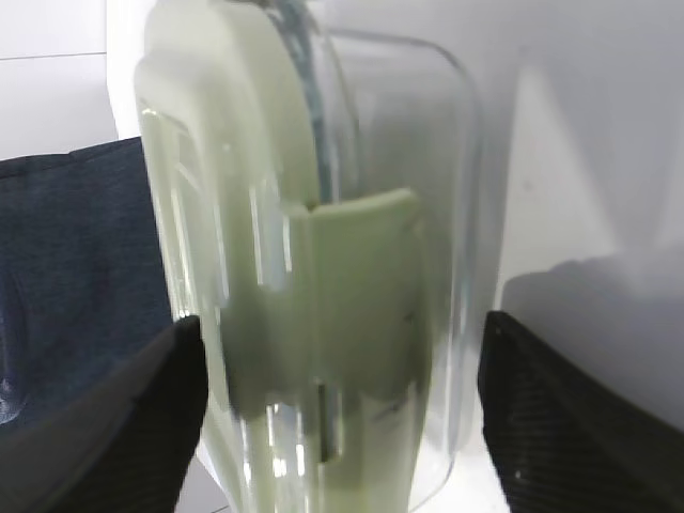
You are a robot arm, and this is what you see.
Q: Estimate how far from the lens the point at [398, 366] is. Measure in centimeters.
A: 8.8 centimeters.
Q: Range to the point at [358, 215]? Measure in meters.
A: 0.075 meters.
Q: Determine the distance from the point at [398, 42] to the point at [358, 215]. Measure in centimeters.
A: 7.5 centimeters.
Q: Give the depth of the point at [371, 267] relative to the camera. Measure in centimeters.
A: 7.8 centimeters.
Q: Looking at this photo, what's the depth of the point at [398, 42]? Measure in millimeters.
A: 133 millimeters.
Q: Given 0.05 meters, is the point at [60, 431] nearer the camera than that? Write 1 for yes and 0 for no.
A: 0
